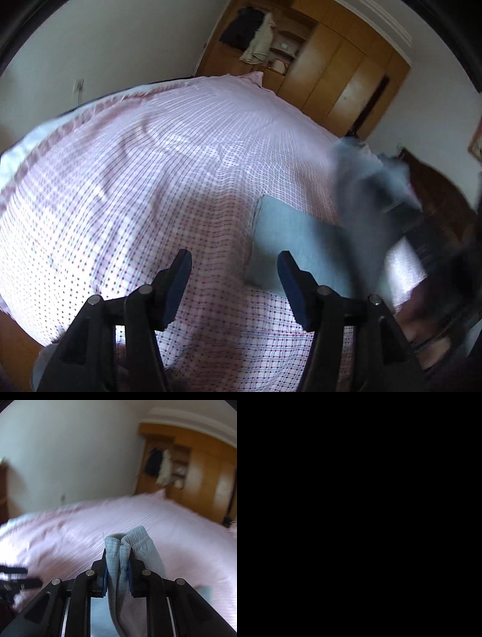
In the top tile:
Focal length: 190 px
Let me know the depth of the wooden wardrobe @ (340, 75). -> 182.6 cm
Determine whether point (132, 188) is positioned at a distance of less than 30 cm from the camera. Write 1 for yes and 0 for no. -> 1
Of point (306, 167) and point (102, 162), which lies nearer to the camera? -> point (102, 162)
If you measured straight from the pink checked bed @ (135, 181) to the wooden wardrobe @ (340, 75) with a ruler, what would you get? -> 297.4 cm
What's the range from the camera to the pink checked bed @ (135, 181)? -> 19.4 cm
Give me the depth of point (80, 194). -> 14.5 cm
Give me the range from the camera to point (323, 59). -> 175.5 cm
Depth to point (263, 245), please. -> 21.6 cm
